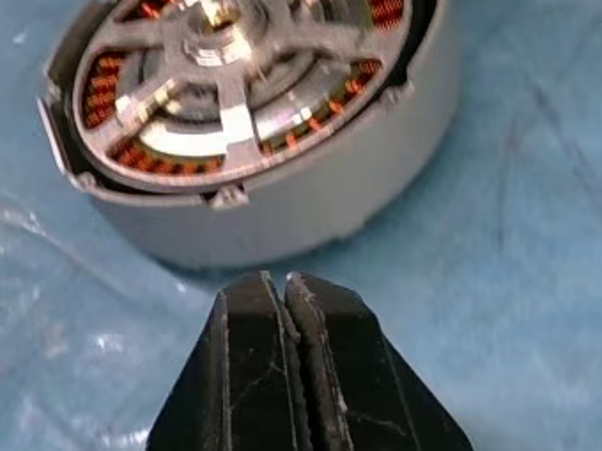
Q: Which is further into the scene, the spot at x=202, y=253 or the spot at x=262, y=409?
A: the spot at x=202, y=253
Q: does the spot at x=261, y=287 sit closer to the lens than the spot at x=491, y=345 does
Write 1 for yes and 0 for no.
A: 1
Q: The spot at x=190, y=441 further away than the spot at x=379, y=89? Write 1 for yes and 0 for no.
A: 0
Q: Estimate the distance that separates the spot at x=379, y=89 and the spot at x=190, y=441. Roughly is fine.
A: 83 mm
